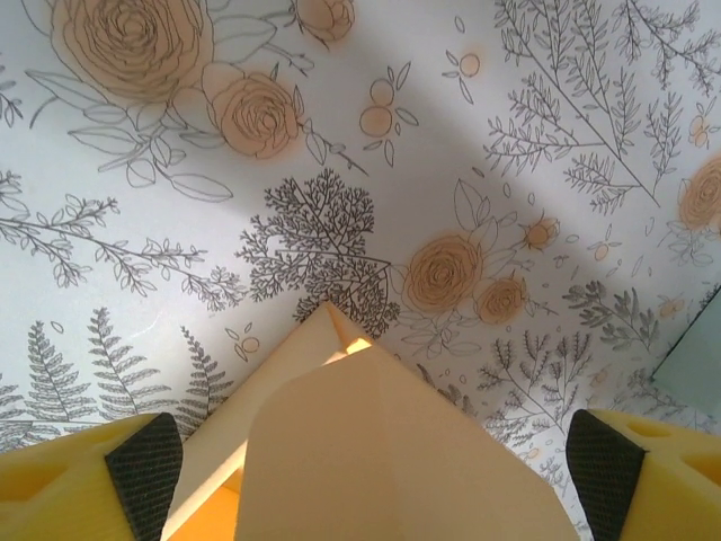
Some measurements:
Is the point at <328, 47> less than 300 mm from the camera?
Answer:
yes
What depth does the camera see the point at <509, 219> at? I need it in millimetres.
Answer:
about 204 mm
What is the distance between the camera and the point at <617, 125>? I need it in millimetres.
Answer:
about 204 mm
In this image, is the point at <631, 43> over 80 mm away from the camera?
Answer:
yes
How far does the point at <637, 358> lie from the point of view of this shot? I need it in millimetres.
Answer:
about 295 mm
